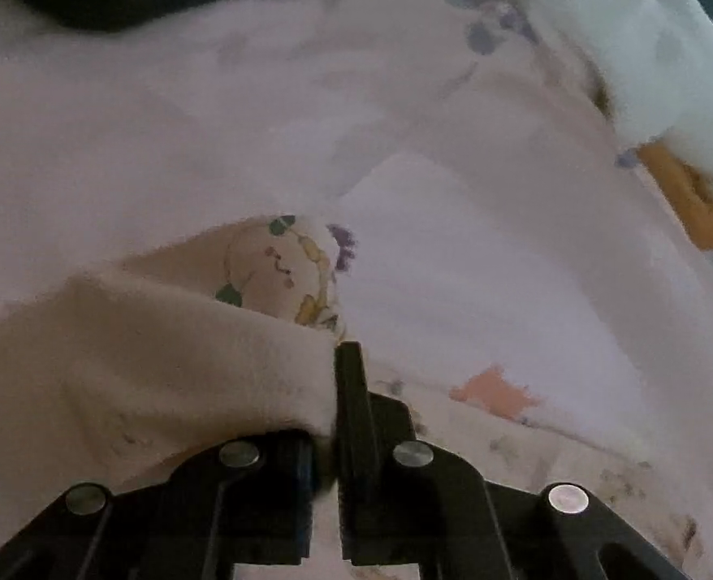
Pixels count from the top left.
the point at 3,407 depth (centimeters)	13.2
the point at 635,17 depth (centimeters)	36.8
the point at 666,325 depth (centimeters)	42.6
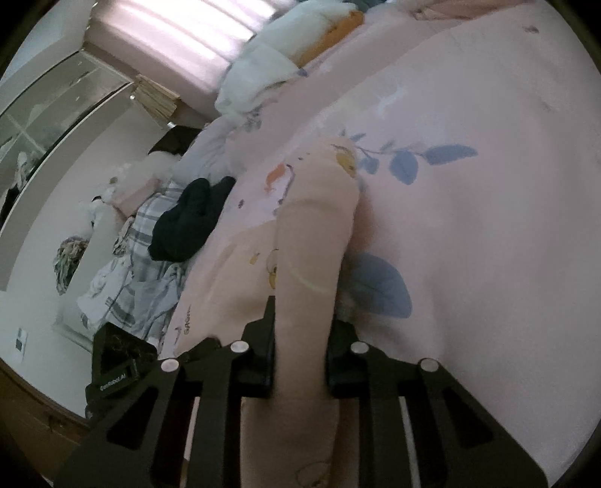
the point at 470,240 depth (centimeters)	9.4
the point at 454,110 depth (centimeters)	14.1
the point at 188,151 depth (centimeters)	87.4
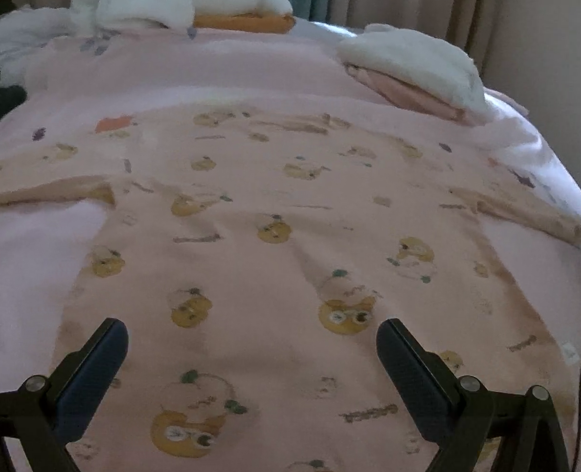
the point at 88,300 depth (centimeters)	14.9
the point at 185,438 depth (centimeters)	11.0
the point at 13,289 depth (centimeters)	13.8
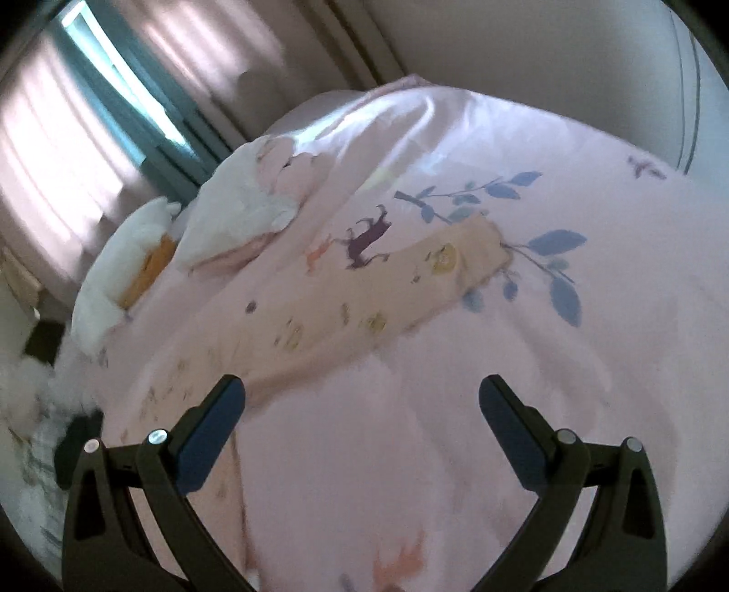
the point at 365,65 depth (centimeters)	96.4
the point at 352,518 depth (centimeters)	14.8
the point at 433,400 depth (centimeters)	17.8
